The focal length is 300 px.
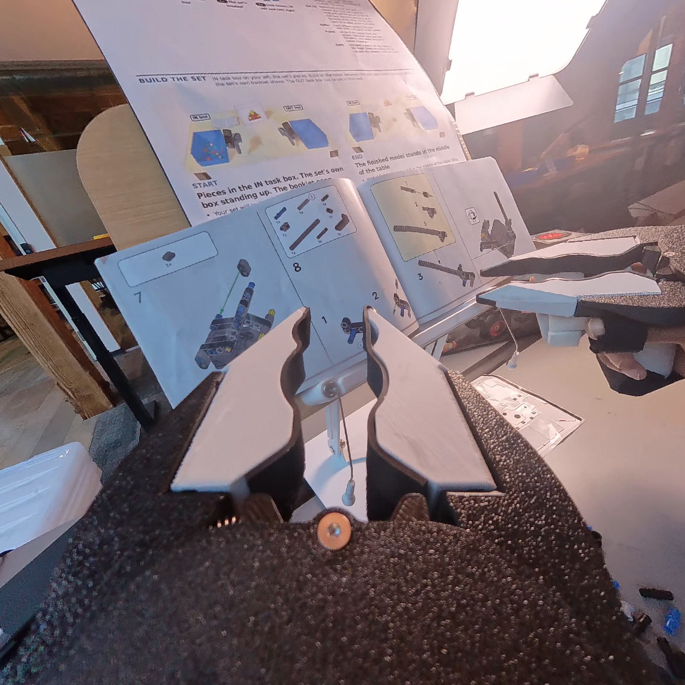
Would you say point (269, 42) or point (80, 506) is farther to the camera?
point (80, 506)

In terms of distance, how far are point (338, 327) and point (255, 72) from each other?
212mm

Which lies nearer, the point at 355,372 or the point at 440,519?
the point at 440,519

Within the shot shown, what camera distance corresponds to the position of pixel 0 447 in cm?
194.2

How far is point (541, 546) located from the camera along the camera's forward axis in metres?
0.054

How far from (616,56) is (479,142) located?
0.641 ft

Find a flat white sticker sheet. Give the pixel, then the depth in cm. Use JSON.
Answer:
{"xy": [524, 415], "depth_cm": 34.7}

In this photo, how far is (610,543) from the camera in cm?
22.5

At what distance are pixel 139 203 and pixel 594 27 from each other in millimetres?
656

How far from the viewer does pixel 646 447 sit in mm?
285

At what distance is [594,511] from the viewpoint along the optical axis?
24.7cm

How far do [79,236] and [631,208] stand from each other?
3.880m

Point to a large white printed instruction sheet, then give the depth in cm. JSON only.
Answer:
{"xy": [294, 49], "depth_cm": 25.6}

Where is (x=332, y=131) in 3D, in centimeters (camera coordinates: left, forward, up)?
(0.8, 24.8, 17.5)

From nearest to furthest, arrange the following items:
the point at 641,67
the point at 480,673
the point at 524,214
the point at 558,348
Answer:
1. the point at 480,673
2. the point at 558,348
3. the point at 524,214
4. the point at 641,67

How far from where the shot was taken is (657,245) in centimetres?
20.6

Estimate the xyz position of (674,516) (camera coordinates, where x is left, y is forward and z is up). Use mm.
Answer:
(-261, 231, -137)

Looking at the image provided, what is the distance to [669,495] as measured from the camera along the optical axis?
0.245 meters

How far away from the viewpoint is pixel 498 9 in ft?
1.278
